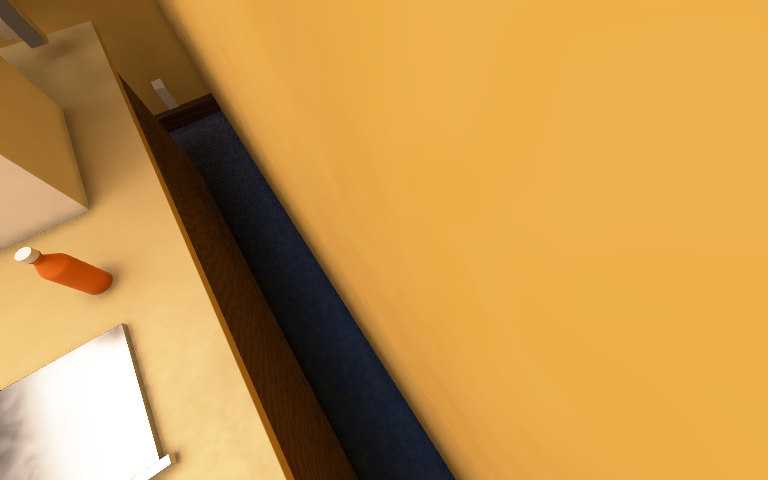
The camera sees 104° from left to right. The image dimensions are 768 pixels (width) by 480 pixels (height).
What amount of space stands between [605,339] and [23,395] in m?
1.013

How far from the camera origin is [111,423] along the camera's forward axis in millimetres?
597

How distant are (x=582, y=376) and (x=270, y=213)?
77.42 inches

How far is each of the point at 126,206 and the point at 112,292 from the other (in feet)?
0.850

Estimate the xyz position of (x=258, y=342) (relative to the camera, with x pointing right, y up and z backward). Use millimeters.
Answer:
(-448, -366, -1075)

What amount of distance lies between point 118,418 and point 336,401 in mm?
952

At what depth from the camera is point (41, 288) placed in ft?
2.440

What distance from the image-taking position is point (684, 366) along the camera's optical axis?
60 mm

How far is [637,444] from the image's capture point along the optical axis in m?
0.086

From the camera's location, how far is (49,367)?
646 millimetres

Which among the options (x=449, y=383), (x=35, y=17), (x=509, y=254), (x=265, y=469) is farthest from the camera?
(x=35, y=17)

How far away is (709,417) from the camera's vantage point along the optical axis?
0.061 m

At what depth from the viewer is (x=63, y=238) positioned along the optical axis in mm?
807

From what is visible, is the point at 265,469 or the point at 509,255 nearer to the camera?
the point at 509,255

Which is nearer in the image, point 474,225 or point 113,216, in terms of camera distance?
point 474,225

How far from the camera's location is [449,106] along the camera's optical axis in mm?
79

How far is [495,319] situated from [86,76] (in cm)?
165.3

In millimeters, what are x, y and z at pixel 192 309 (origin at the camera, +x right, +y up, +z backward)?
(-454, -165, -715)

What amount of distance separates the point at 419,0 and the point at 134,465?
838mm

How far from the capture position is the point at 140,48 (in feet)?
6.298

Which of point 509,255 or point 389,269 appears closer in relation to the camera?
point 509,255

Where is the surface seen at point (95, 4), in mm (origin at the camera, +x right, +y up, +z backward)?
(-1603, 1309, -1674)

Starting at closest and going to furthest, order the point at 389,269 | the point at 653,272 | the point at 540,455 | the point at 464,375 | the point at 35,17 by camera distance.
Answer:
the point at 653,272, the point at 540,455, the point at 464,375, the point at 389,269, the point at 35,17
